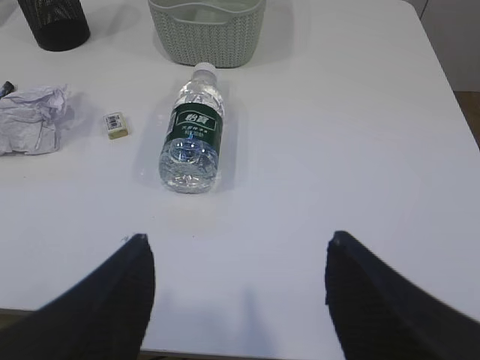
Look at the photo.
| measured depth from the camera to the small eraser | 44.2cm |
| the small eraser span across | 2.2cm |
